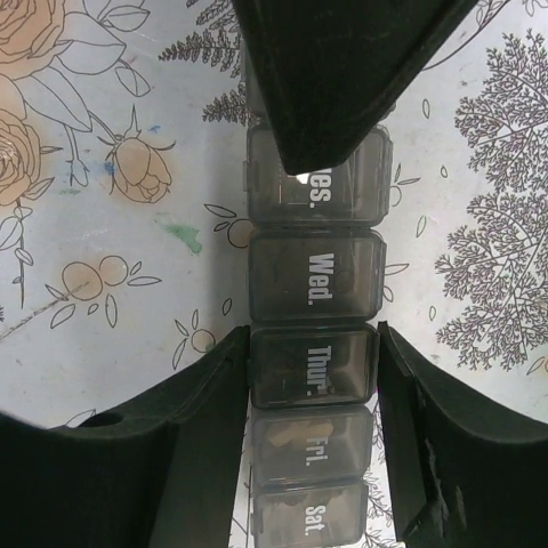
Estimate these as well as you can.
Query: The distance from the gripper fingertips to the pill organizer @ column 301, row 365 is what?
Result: 1.7 cm.
